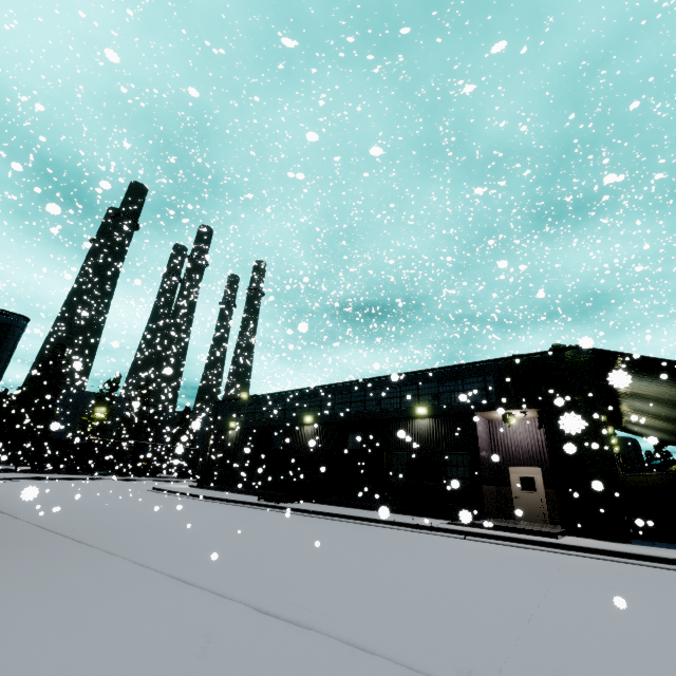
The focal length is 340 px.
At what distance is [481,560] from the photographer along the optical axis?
9.09m

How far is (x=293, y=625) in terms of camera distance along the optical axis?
3.56m

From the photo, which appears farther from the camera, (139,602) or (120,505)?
(120,505)

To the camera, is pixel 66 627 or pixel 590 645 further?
pixel 590 645

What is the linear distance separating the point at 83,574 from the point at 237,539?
551cm

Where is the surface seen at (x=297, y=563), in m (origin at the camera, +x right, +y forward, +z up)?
(-0.88, 7.36, -4.91)

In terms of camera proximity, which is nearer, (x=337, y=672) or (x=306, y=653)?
(x=337, y=672)

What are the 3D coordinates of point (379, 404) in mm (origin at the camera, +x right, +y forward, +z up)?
(2685, 21750, -4248)

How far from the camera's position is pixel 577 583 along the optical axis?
24.1 feet

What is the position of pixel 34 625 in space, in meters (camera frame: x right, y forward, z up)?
(-2.84, 3.16, -2.69)

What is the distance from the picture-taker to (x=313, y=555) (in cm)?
830

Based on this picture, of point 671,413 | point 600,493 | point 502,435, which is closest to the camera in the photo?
point 600,493

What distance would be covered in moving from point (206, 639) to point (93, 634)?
1013 millimetres

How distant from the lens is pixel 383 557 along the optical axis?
340 inches

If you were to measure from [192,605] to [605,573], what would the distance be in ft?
33.2

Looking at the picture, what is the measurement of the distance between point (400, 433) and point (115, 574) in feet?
15.5

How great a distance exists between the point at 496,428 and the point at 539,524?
4.79 meters

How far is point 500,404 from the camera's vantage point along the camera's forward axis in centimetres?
1694

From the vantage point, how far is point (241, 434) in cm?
2942

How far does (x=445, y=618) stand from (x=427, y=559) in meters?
4.36

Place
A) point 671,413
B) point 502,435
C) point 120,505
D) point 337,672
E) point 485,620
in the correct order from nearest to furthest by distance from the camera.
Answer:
point 337,672
point 485,620
point 120,505
point 502,435
point 671,413

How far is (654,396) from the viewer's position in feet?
59.6

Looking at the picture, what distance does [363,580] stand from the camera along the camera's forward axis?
6418mm
